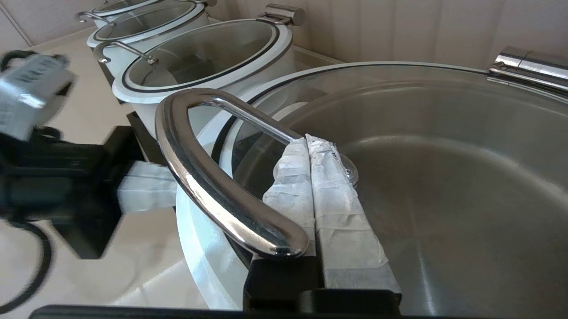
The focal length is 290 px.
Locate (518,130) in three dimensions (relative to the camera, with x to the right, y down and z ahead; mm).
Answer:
(208, -26, 252)

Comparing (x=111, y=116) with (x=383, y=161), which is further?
(x=111, y=116)

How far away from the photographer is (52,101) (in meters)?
0.187

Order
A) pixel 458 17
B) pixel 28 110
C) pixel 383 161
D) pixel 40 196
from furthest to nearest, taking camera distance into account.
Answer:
pixel 458 17, pixel 383 161, pixel 40 196, pixel 28 110

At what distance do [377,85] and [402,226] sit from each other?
141 mm

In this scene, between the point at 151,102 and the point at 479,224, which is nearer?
the point at 479,224

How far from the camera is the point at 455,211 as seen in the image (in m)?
0.262

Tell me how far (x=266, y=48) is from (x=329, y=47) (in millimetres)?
200

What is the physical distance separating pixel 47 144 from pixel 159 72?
1.031ft

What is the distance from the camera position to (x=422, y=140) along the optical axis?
29.7 centimetres

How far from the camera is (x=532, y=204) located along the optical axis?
0.238 m

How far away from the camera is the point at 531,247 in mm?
222

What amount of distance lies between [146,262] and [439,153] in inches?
13.90

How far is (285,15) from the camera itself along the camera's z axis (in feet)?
1.713

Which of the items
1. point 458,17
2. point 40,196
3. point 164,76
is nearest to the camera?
point 40,196

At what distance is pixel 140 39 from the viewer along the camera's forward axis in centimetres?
65.6

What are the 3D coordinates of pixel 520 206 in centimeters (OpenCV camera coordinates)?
(19.9, 3.9, 24.1)

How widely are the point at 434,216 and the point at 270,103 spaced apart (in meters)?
0.186

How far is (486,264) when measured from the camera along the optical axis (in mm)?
227

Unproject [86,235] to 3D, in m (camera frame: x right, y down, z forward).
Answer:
(-0.146, 0.055, 0.210)

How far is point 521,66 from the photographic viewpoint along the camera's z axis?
286mm

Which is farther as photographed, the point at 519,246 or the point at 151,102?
the point at 151,102

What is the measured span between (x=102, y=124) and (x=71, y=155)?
0.491m
